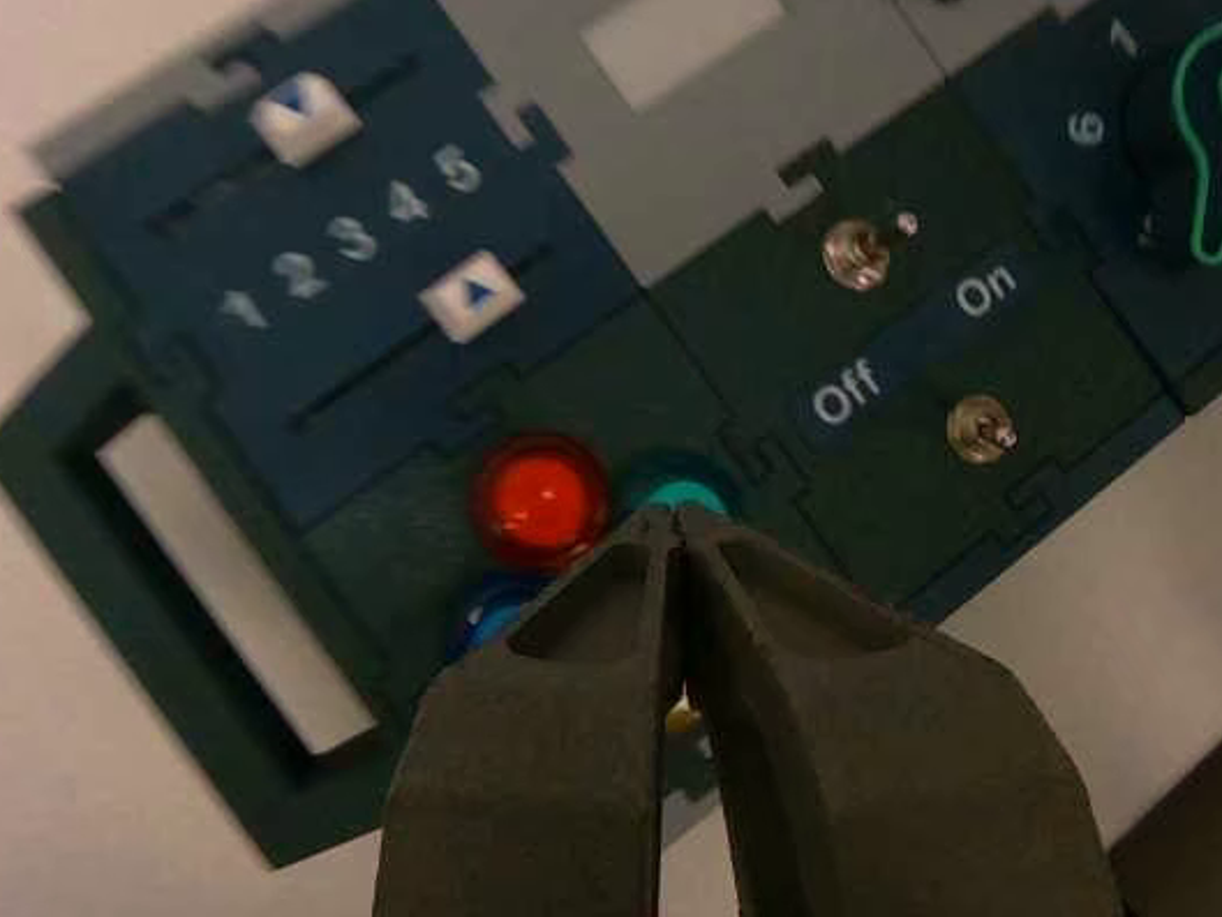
The span of the red button @ 541,483 from edge to edge is thirty millimetres.
The red button @ 541,483 sits two hundred twenty-eight millimetres from the camera.
